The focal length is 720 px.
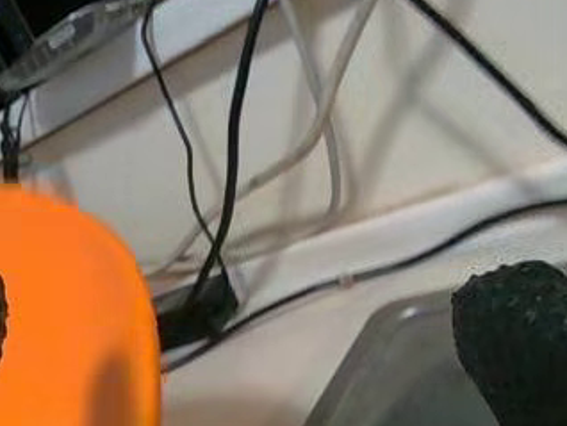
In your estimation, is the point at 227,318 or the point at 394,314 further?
the point at 227,318

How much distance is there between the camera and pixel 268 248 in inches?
22.39

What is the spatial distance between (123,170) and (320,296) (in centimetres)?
19.8

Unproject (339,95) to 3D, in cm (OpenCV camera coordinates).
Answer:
(3.6, -7.9, 48.5)

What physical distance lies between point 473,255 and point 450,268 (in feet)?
0.053

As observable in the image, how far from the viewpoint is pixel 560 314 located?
0.085 meters

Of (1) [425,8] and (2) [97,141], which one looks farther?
(2) [97,141]

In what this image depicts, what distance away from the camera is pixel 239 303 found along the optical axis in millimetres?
572

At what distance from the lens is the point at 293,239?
1.831ft

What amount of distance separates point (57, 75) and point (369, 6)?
0.891 feet

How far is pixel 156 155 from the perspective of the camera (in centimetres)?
56.7

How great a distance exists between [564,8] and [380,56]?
0.106 metres

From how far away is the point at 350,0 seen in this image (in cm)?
45.6

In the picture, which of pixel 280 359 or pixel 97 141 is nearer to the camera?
pixel 280 359

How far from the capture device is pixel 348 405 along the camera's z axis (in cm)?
37.2

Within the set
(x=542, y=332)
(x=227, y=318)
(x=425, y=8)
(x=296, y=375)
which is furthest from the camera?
(x=227, y=318)

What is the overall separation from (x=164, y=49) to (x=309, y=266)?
0.195 metres

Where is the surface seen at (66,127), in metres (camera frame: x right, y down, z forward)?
(-0.190, -0.075, 0.607)

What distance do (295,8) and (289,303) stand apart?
21.6 centimetres

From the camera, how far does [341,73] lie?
0.417 meters

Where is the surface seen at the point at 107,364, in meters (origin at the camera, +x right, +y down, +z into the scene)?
(-0.036, 0.031, 0.141)

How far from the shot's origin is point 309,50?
1.556 ft

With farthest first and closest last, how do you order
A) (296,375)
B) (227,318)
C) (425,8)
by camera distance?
1. (227,318)
2. (296,375)
3. (425,8)
